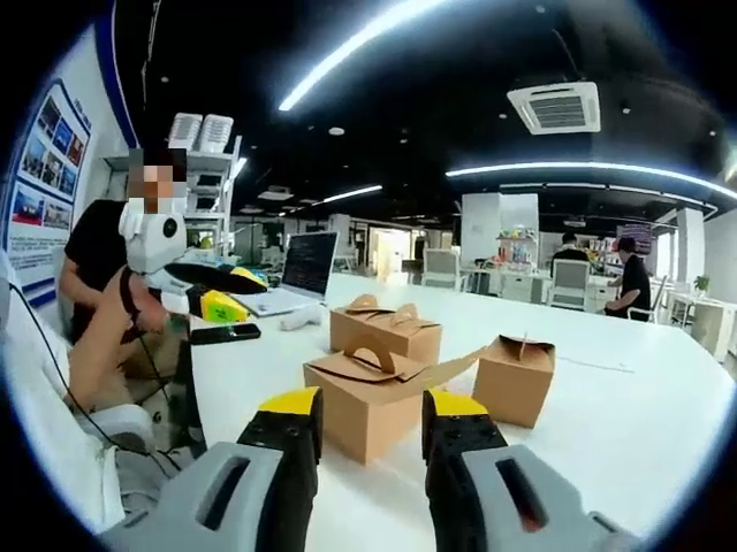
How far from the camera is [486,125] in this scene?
7.642ft

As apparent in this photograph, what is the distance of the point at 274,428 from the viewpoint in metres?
0.069

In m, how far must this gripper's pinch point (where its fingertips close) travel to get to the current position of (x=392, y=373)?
0.095

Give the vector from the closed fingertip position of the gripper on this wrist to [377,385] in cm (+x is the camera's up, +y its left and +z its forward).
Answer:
(-4.0, 0.8, 7.2)

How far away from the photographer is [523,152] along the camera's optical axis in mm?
2700

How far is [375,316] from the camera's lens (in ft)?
1.377

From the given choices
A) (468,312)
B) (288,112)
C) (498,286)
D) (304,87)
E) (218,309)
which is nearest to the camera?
(218,309)

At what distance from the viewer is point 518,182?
12.832ft

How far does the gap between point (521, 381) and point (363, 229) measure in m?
5.364

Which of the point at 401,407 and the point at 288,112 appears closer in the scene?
the point at 401,407

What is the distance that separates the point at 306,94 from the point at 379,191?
3.205m

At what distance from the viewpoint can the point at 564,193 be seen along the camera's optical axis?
364.4cm

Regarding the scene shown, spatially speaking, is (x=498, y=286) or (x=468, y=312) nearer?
(x=468, y=312)

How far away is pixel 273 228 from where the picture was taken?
217.21 inches

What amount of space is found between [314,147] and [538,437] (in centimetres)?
412.9

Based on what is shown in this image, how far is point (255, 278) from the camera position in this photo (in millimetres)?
245

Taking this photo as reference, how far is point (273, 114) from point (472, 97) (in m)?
2.393

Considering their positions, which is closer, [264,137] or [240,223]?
[264,137]

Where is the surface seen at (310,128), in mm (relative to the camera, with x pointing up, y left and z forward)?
(2088, 873, 2846)

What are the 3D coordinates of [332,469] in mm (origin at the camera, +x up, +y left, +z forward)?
(-180, 38, 172)

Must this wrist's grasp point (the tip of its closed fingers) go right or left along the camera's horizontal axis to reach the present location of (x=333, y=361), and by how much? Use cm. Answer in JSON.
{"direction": "left", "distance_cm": 5.2}

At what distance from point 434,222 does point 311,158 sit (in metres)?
3.061

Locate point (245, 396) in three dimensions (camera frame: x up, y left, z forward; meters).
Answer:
(-0.164, 0.175, 0.272)

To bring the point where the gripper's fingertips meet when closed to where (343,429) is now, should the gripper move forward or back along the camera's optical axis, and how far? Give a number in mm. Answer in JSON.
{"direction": "forward", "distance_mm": 68}

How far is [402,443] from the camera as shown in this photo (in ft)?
0.700

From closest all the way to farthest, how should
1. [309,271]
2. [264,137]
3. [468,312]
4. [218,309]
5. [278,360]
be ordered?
[218,309], [278,360], [468,312], [309,271], [264,137]

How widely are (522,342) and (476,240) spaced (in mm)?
4939
